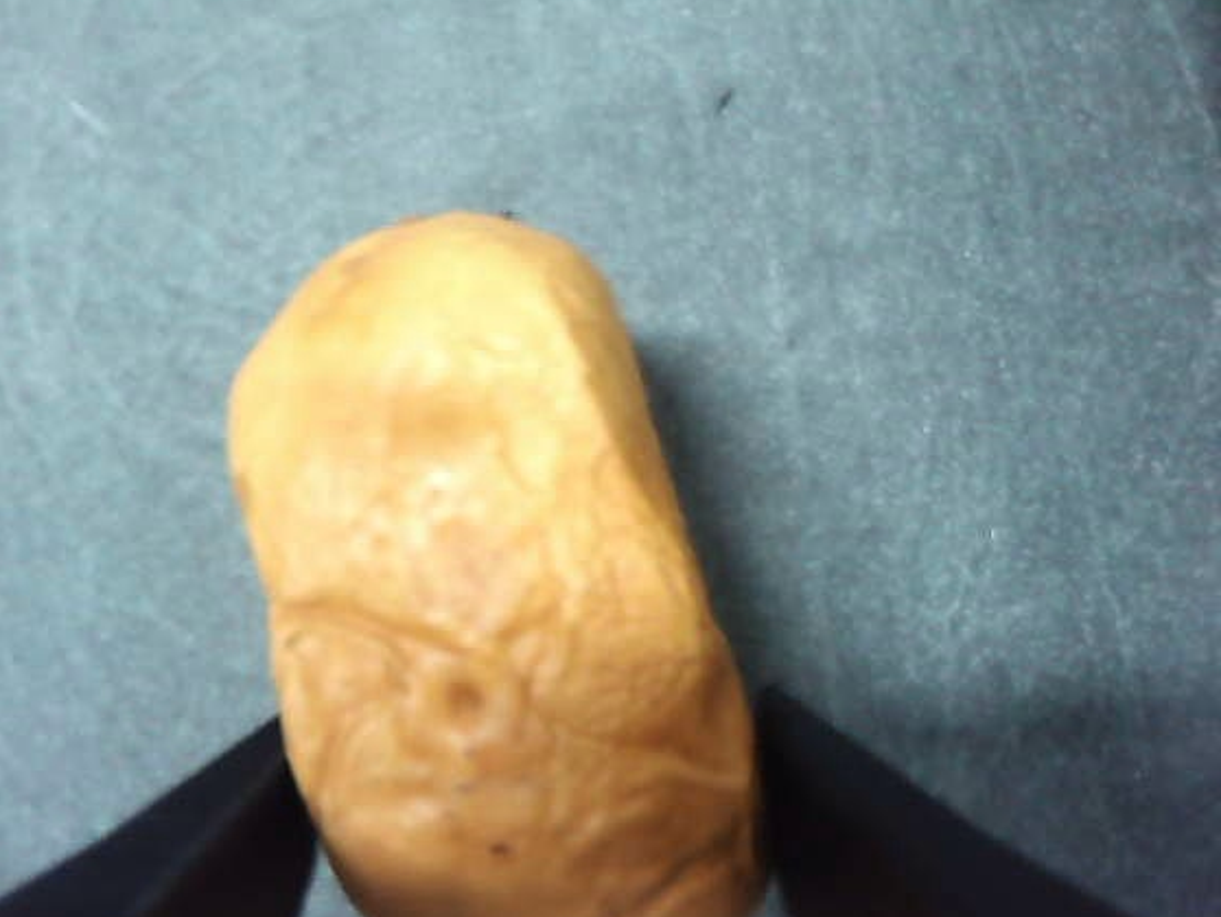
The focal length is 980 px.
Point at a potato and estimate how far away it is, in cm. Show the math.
Position in the image: (489, 620)
Endpoints: (276, 683), (690, 548)
Apparent size = √((690 − 276)² + (683 − 548)²) = 435 px
Real size ≈ 4.5 cm
Depth = focal length × real size ÷ apparent size = 980 × 4.5 ÷ 435 = 10.1 cm
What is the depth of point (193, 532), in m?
0.149
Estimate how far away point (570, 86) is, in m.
0.156
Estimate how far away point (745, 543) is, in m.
0.146
